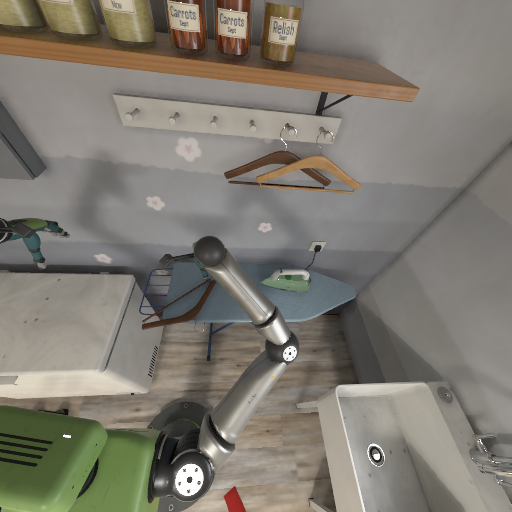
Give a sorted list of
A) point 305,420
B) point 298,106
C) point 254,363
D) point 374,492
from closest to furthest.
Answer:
point 254,363 → point 298,106 → point 374,492 → point 305,420

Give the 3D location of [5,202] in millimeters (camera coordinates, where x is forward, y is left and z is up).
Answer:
(968, 1126, 240)

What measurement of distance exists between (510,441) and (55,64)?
2026 millimetres

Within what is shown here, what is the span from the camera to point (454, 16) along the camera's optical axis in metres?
0.581

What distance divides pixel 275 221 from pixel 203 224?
379 mm

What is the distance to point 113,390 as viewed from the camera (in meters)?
1.407

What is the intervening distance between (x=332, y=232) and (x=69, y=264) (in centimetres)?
161.0

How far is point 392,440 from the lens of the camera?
115.6 cm

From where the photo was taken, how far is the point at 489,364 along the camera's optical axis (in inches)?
35.84

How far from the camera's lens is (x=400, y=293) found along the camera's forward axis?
4.585 feet

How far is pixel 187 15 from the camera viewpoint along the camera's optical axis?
40.7 cm

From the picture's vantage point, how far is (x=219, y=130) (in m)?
0.760

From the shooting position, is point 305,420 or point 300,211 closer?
point 300,211

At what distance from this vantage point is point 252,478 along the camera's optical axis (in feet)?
4.591

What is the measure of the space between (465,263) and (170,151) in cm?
139.8

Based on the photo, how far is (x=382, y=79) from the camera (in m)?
0.502

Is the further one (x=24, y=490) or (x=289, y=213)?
(x=289, y=213)

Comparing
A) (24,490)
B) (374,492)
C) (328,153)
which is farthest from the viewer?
(374,492)

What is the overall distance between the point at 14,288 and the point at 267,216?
139.8 centimetres

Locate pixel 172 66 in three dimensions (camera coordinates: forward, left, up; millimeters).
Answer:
(437, 170, 385)

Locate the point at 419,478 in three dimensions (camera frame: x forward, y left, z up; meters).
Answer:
(1.069, -0.812, -1.105)

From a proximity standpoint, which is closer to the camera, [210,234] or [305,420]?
[210,234]

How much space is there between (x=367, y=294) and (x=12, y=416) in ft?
6.217
